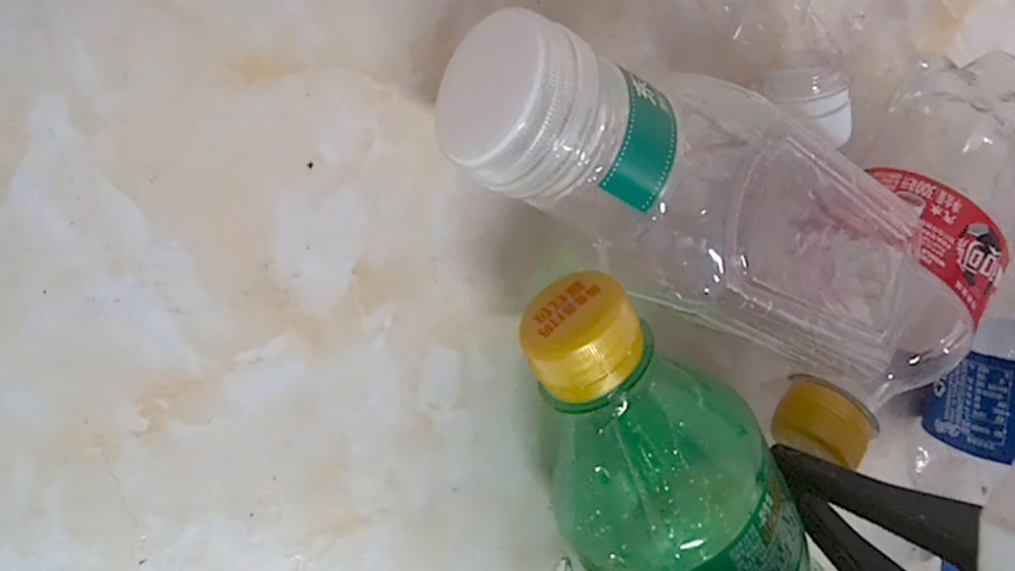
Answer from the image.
Q1. Hey, the place where the yellow cap at (578, 327) is: how would the green bottle at (680, 525) have to move to get there, in the camera's left/right, up/down and forward/back?
a: right 3 cm, up 5 cm, back 0 cm
b: right 3 cm, down 5 cm, back 0 cm
c: left 3 cm, up 5 cm, back 0 cm
d: left 3 cm, down 5 cm, back 0 cm
A1. c

Q2. Does the yellow cap at (578, 327) measure over 6.5 cm across?
a: Yes
b: No
A2. b

